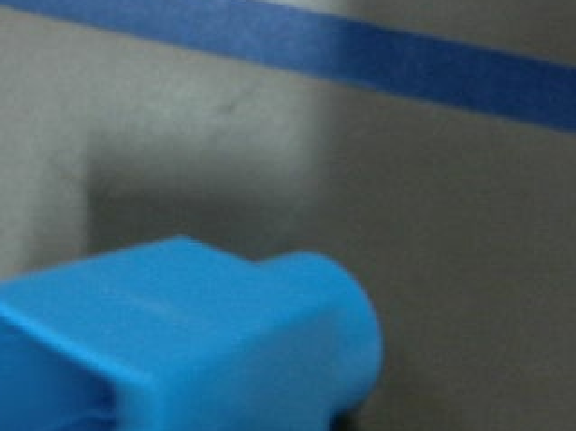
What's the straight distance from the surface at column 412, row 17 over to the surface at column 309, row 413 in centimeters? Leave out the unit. 6.3
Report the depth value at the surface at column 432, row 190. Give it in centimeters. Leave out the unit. 14.0
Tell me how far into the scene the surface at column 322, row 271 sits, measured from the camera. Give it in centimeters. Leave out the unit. 14.0
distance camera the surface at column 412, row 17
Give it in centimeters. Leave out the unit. 13.2
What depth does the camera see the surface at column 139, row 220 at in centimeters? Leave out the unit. 14.4
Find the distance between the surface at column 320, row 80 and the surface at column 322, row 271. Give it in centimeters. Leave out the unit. 3.2
